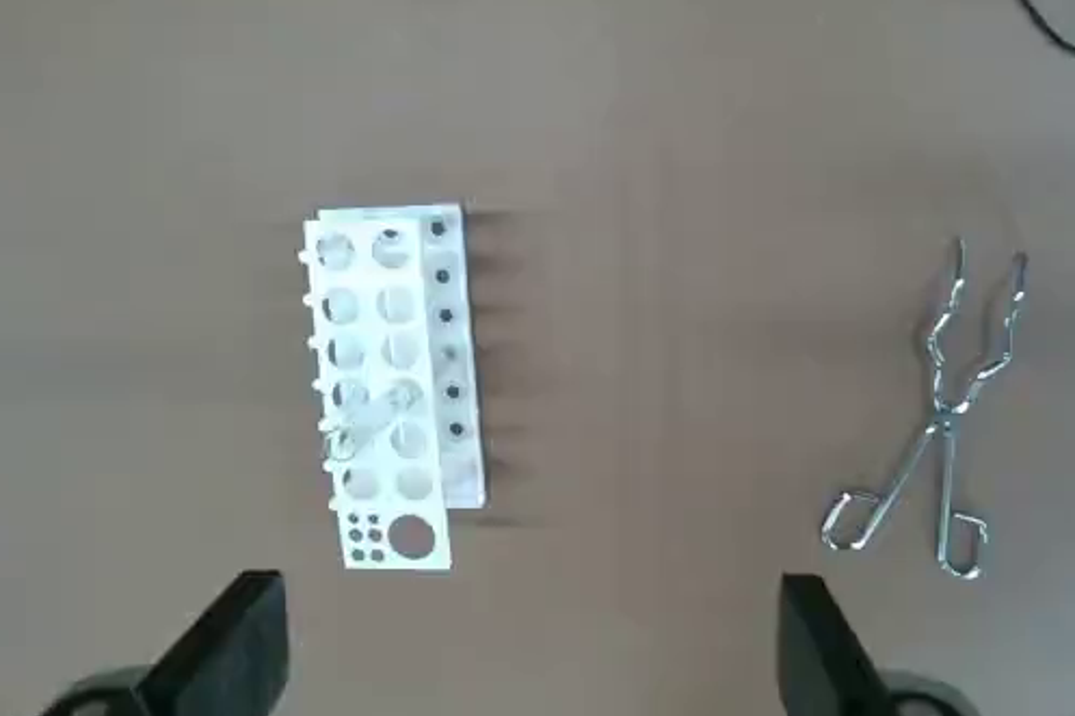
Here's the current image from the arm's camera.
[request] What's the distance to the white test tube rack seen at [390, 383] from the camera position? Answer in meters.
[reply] Looks like 0.503 meters.
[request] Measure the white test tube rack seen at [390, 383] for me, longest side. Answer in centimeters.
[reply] close to 22.8 centimeters
